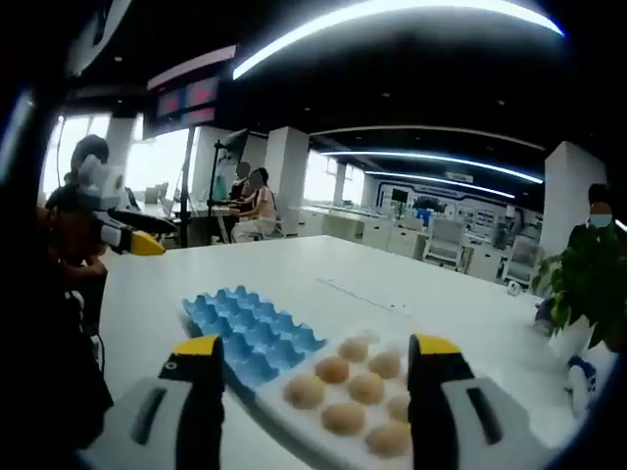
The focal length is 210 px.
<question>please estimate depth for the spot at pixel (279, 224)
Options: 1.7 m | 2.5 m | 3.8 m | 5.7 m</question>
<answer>2.5 m</answer>
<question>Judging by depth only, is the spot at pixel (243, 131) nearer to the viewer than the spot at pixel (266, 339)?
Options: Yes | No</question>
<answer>No</answer>
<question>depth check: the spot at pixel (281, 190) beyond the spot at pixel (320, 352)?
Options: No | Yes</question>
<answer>Yes</answer>
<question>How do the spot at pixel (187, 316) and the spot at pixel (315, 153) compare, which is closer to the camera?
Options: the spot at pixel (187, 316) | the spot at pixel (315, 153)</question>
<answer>the spot at pixel (187, 316)</answer>
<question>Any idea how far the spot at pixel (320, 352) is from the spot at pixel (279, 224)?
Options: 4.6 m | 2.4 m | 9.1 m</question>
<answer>2.4 m</answer>
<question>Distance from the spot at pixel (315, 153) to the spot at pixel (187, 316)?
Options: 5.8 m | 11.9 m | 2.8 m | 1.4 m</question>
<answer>5.8 m</answer>
